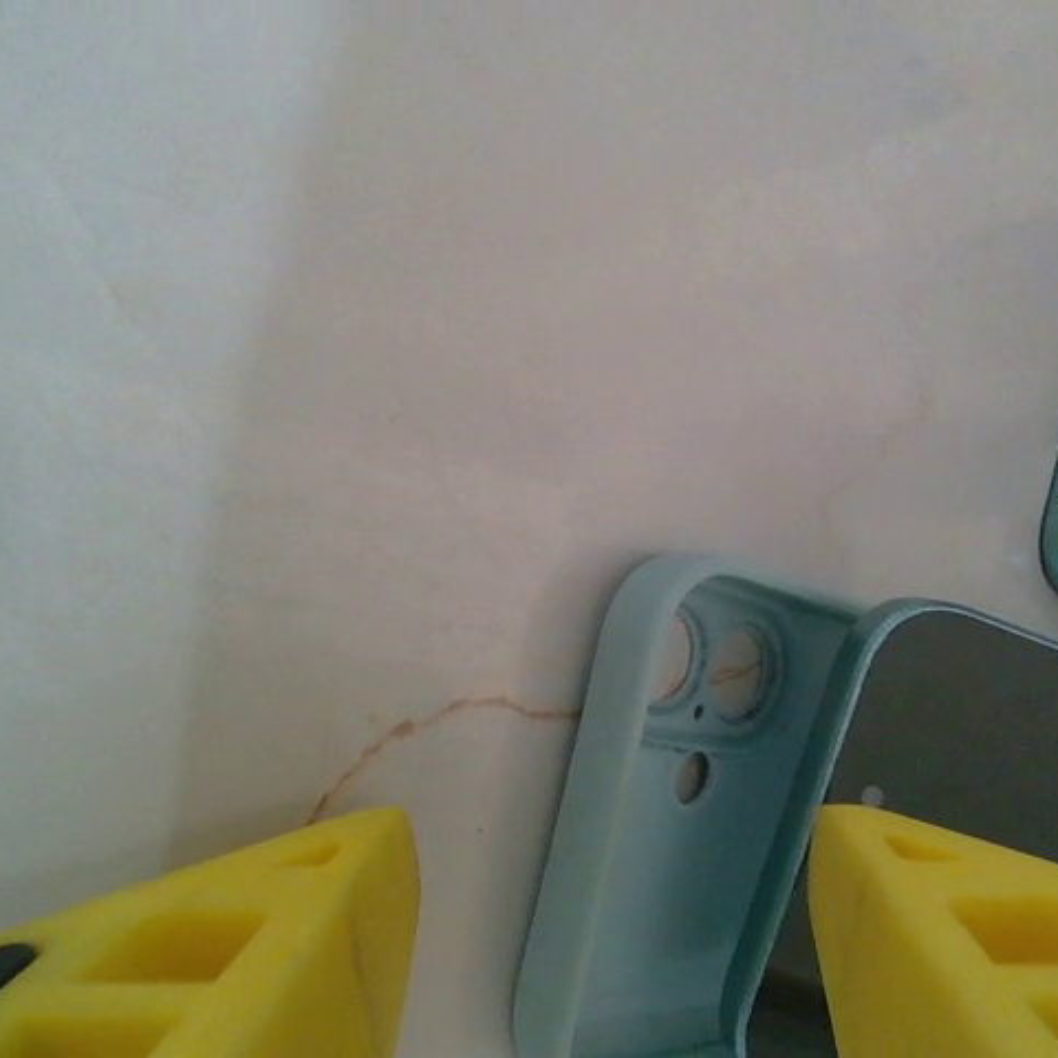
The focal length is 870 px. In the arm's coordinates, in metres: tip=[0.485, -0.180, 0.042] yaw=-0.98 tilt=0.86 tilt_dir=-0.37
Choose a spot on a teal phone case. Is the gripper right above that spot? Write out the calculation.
Teal phone case: at (651, 880)
Going straight down, the gripper lands at: (501, 807)
Offset right in the picture ≈ 0.024 m
Offset up in the picture ≈ -0.016 m
Picture right, in the arm's axes = (cos(yaw), sin(yaw)) = (cos(-0.98), sin(-0.98)) = (0.557, -0.830)
Picture up, in the arm's axes = (-sin(yaw), cos(yaw)) = (0.830, 0.557)
Move = offset right * picture right + offset up * picture up = 0.024 * (0.557, -0.830) + (-0.016) * (0.830, 0.557) = (0.000, -0.029) m
New position = tip + move = (0.485, -0.180) + (0.000, -0.029) = (0.485, -0.209) m
Distance to move = sqrt(0.000^2 + (-0.029)^2) = 0.029 m
Lined up (within 0.02 m)? 0.029 >= 0.02, so no
